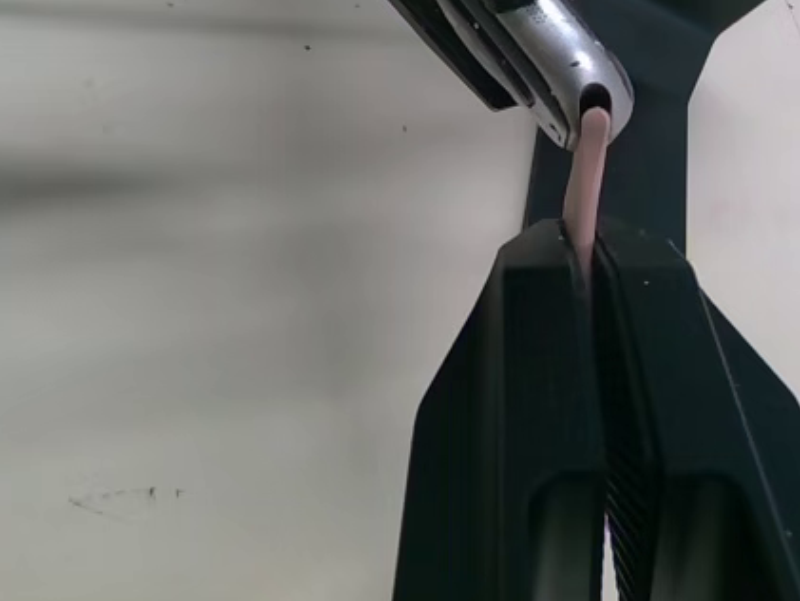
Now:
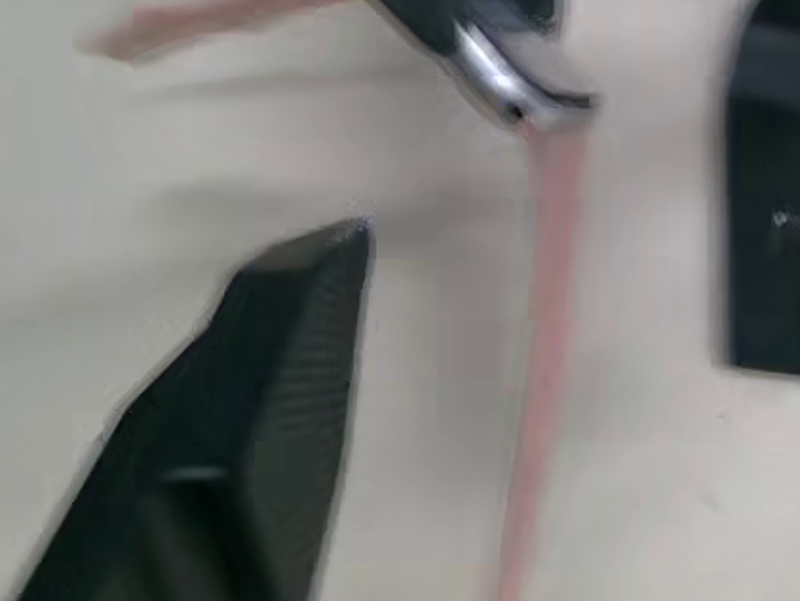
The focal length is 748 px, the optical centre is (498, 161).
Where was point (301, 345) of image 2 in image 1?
on the gripper
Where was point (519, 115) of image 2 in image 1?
moved
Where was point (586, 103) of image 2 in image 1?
moved
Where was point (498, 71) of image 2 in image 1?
moved
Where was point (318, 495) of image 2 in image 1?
on the gripper
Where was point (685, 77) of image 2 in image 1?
hidden
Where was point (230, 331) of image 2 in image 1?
on the gripper
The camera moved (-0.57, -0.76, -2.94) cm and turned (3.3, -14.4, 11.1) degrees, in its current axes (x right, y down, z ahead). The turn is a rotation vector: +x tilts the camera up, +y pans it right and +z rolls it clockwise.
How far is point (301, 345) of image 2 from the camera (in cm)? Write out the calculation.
Same point in image 1: it moves with the camera, so can't triangulate
Depth by eye ≈ 6.9 cm
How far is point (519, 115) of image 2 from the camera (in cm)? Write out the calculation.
Same point in image 1: it moved, so can't triangulate
Depth by eye ≈ 11.1 cm
